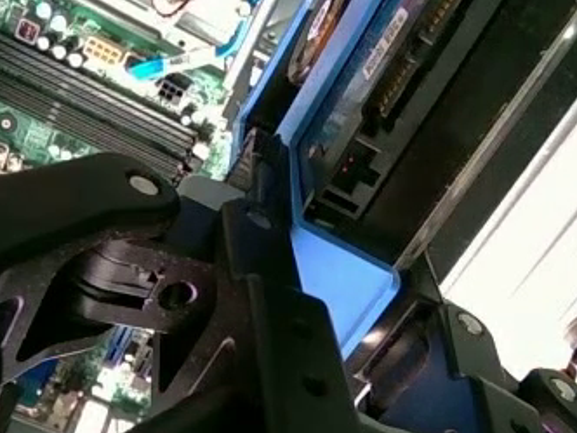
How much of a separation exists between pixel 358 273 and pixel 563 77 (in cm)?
12.9

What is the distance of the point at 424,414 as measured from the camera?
0.11 meters

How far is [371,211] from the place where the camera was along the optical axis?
13.8 centimetres

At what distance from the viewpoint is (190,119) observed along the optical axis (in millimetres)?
386

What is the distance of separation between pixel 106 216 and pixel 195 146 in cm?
29.2

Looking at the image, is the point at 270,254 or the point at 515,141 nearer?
the point at 270,254

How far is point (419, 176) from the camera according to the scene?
137 mm

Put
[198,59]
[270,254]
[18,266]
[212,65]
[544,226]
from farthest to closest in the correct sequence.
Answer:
1. [544,226]
2. [212,65]
3. [198,59]
4. [270,254]
5. [18,266]

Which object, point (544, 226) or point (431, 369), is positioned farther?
point (544, 226)

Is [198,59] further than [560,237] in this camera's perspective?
No

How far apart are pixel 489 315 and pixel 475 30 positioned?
1.215 feet

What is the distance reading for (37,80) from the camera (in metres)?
0.38

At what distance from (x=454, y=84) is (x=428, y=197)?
2.2cm

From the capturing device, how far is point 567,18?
0.413 ft

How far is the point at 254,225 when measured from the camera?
0.386 ft

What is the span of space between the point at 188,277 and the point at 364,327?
0.141ft

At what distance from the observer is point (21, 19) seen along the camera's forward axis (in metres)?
0.37

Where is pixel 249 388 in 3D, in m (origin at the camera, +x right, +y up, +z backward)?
(-0.005, -0.020, -0.080)

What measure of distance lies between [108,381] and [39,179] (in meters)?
0.41

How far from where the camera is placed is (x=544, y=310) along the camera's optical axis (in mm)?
467

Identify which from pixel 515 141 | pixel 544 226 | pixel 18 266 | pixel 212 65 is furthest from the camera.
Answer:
pixel 544 226

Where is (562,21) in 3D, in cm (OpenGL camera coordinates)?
(5.0, 3.5, -12.6)

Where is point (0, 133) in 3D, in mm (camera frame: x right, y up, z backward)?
(-166, 48, -399)
